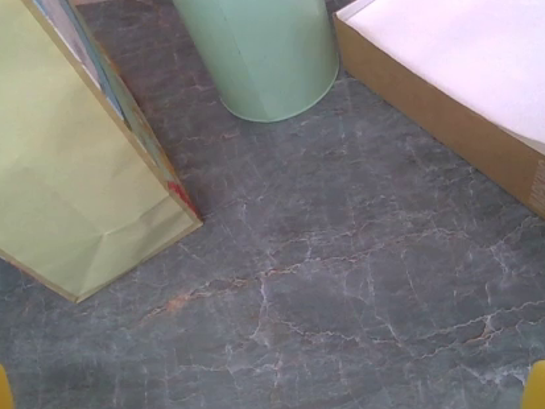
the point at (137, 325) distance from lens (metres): 0.353
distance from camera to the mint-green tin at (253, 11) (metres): 0.324
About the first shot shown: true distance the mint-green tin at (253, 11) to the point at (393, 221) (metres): 0.163
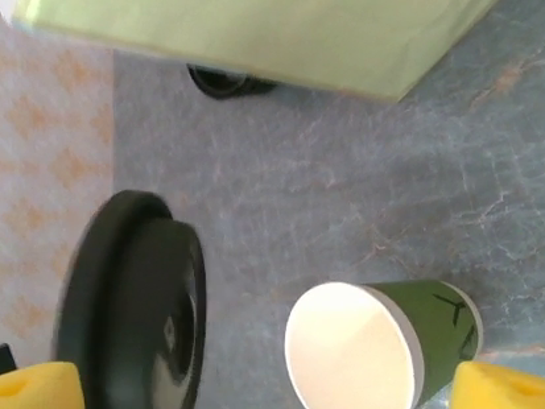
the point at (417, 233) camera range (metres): 0.374
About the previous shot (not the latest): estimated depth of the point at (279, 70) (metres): 0.369
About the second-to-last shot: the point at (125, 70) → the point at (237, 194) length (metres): 0.205
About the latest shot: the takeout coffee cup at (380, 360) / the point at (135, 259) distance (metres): 0.218
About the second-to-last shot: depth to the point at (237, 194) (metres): 0.386
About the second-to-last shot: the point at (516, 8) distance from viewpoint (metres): 0.342
